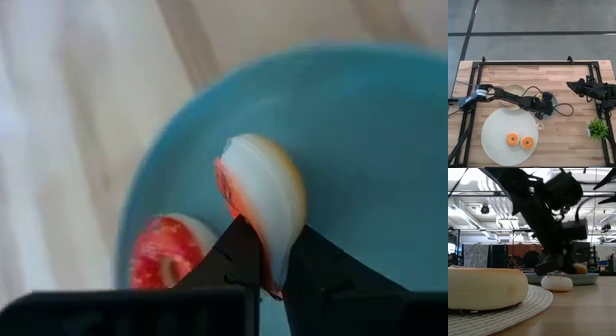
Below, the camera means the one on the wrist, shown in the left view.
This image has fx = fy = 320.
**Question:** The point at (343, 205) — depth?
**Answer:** About 11 cm

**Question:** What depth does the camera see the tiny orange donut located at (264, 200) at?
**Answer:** About 9 cm

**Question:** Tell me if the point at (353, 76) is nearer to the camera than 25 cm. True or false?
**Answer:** True

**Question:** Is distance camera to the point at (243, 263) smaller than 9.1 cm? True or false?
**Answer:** True

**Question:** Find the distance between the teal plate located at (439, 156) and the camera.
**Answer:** About 9 cm

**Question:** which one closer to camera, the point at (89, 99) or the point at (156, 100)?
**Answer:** The point at (156, 100)

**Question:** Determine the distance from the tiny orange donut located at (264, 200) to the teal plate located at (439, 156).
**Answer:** About 5 cm

